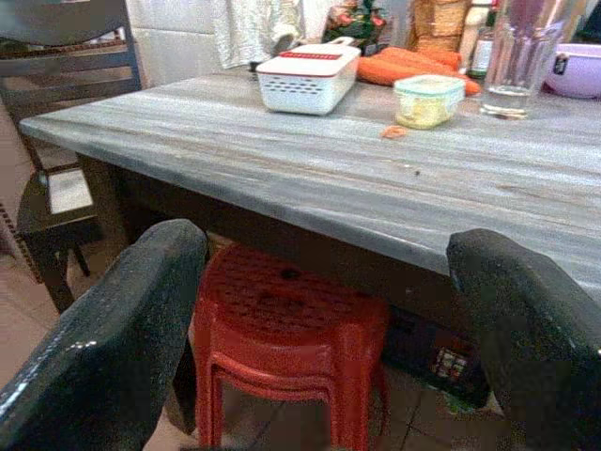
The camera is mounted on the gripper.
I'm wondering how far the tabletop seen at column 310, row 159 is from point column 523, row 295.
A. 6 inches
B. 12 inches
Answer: B
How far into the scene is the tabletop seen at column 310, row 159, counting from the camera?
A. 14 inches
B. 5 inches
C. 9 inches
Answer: A
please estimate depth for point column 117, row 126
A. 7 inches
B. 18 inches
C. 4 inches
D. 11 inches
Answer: B
